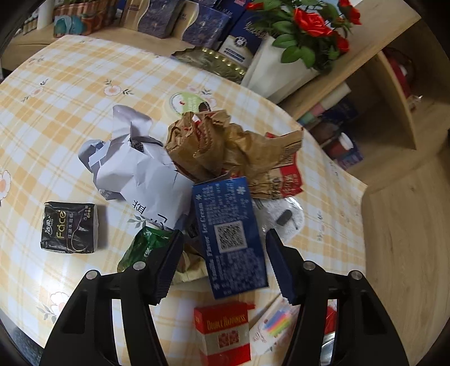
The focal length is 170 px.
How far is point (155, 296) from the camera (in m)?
0.06
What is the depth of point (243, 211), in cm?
11.9
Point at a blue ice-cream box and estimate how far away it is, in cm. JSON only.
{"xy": [231, 236], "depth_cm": 11.2}
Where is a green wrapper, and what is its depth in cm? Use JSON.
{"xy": [141, 248], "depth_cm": 12.6}
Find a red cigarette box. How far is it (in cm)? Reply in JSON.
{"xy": [222, 332], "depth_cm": 13.4}
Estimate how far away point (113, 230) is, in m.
0.15
